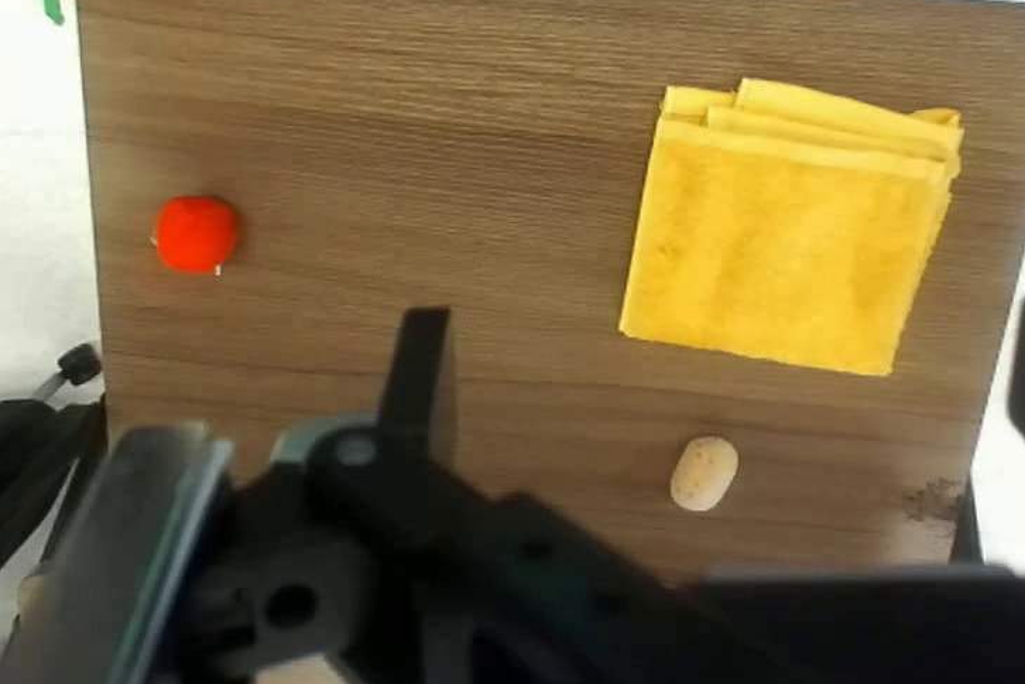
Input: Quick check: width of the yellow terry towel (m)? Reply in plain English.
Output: Just about 0.188 meters.
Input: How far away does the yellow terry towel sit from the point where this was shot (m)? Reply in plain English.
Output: Close to 0.665 meters.
